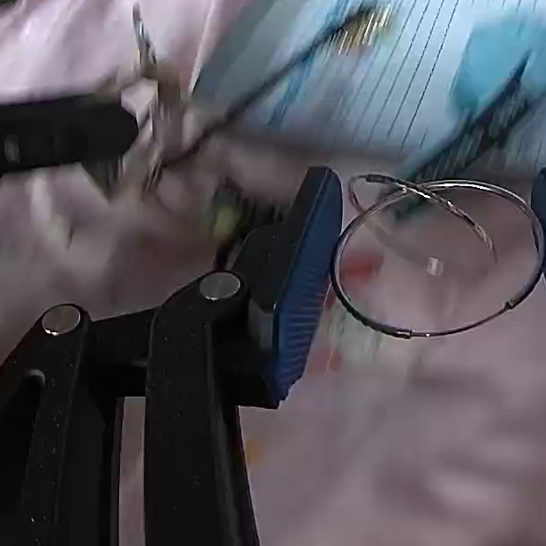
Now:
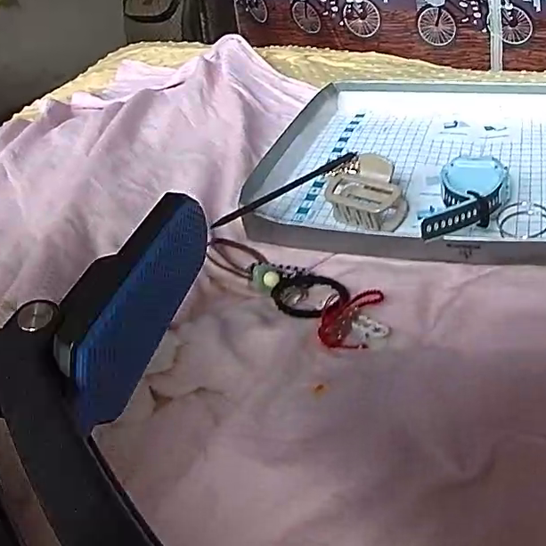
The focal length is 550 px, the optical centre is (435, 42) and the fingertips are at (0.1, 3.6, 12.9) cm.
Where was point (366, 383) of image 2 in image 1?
[328, 437]
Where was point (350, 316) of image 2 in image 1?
[326, 298]
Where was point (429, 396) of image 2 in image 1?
[436, 468]
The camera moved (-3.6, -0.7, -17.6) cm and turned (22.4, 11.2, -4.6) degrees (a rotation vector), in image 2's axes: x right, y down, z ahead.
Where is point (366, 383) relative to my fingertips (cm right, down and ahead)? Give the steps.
Match in image 1: (328, 437)
Lens distortion: too large to triangulate
Estimated depth ≈ 24.6 cm
Right of the camera ≈ -3.6 cm
Down from the camera ≈ 17.8 cm
From the fingertips = (right, down, depth) − fingertips = (-3.6, 17.8, 24.6) − (0.1, 3.6, 12.9) = (-3.7, 14.2, 11.7) cm
Would closing now pinch that exact spot? no
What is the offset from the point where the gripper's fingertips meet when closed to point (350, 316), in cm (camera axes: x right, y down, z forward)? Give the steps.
Match in image 1: (326, 298)
Lens distortion: large, but it mostly cancels out here
Corrected for the turn = (326, 298) rotated by (-22.4, -11.2, 4.6) degrees = (104, 659)
Shift in y = 659 − 316 = 343 px
Pixels from centre = 659 − 42 = 617 px
Depth = (focal length × move down − pixels from centre × move ahead) ÷ shift = (550 × (-0.7) − 617 × (-17.6)) ÷ 343 = (-385 − (-10859.2)) ÷ 343 = 10474.2 ÷ 343 = 30.5 cm
Right of the camera ≈ -5.2 cm
Down from the camera ≈ 16.8 cm
From the fingertips = (right, down, depth) − fingertips = (-5.2, 16.8, 30.5) − (0.1, 3.6, 12.9) = (-5.3, 13.2, 17.6) cm
Would closing now pinch that exact spot? no
